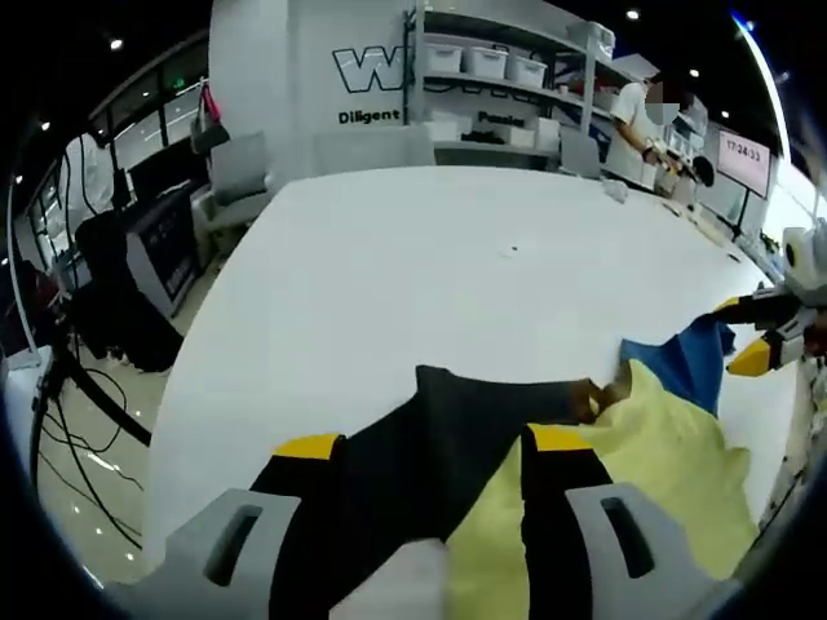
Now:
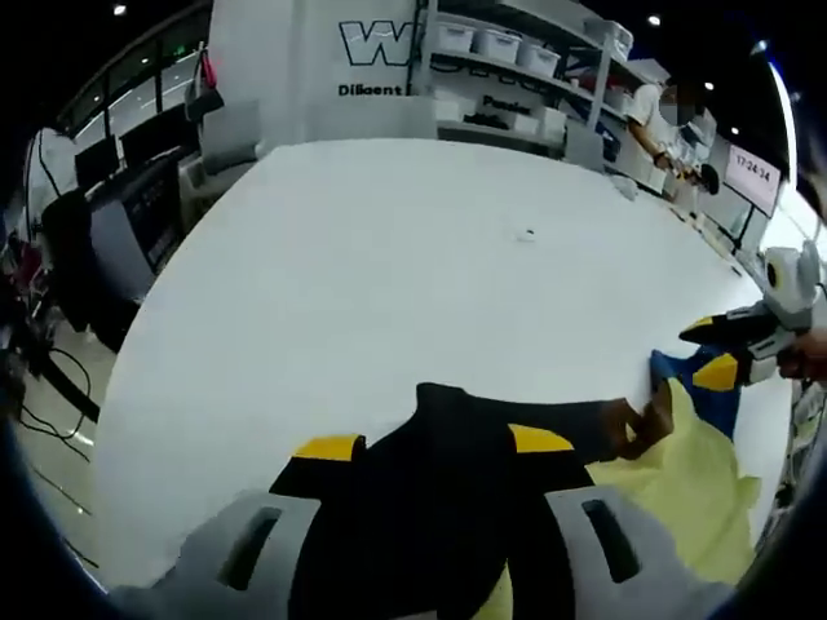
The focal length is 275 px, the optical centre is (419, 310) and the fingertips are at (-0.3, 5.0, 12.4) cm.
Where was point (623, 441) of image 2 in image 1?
[588, 411]
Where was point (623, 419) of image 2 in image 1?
[587, 394]
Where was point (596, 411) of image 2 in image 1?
[565, 389]
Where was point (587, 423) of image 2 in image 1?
[555, 395]
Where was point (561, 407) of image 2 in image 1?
[536, 386]
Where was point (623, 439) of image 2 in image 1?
[588, 410]
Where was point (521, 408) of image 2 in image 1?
[499, 387]
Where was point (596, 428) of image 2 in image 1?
[565, 402]
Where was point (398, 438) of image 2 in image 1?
[397, 417]
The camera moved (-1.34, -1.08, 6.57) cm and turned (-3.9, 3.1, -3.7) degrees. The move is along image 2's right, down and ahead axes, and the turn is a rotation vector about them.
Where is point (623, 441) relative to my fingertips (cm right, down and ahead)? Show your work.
In image 1: (588, 411)
Lens distortion: too large to triangulate
Depth by eye ≈ 13.6 cm
Right of the camera ≈ 14.3 cm
Down from the camera ≈ 9.1 cm
Offset = (right, down, depth) - fingertips = (14.3, 9.1, 13.6) - (-0.3, 5.0, 12.4) = (14.6, 4.1, 1.2) cm
Is that point where the fingertips would close? no
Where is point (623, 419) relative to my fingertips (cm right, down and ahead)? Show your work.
In image 1: (587, 394)
Lens distortion: too large to triangulate
Depth by eye ≈ 14.9 cm
Right of the camera ≈ 15.0 cm
Down from the camera ≈ 8.0 cm
Offset = (right, down, depth) - fingertips = (15.0, 8.0, 14.9) - (-0.3, 5.0, 12.4) = (15.3, 3.0, 2.5) cm
Is that point where the fingertips would close? no
